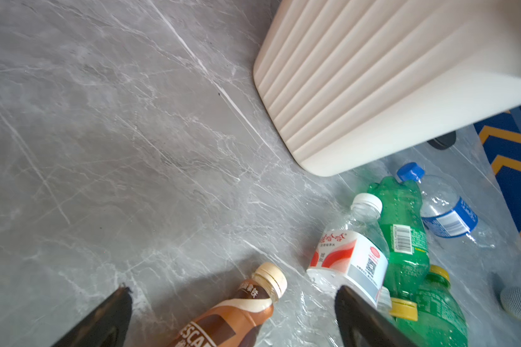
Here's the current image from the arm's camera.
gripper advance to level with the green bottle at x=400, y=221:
0.148 m.
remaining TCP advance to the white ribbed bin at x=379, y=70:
0.120 m.
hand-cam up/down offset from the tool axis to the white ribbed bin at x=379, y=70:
Up: 0.083 m.
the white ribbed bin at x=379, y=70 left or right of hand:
Right.
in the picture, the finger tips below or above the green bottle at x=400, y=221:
Below.
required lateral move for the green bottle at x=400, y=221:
Right.
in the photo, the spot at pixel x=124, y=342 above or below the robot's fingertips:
Below.
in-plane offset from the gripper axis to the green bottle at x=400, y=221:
Right: 0.208 m; down: 0.075 m.
